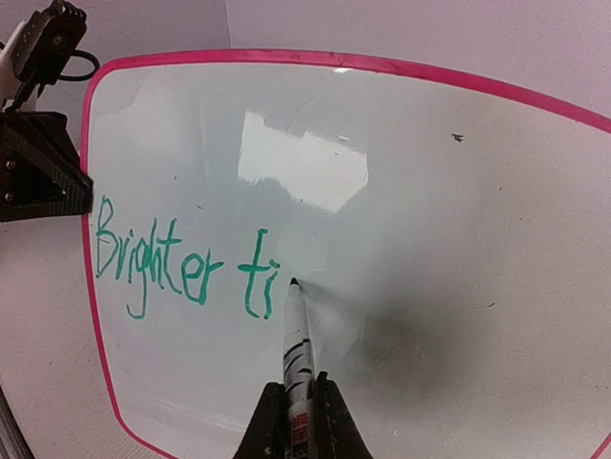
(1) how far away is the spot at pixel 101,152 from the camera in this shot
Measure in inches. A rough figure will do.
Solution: 6 inches.
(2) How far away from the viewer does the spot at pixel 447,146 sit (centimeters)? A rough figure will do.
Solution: 11 centimeters.
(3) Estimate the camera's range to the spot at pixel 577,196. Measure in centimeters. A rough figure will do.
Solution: 10 centimeters.
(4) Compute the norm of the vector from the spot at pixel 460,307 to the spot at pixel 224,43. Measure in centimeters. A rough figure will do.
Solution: 83 centimeters.
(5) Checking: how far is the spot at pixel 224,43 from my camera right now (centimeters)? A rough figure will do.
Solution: 73 centimeters.
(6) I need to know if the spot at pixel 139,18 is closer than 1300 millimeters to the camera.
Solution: Yes.
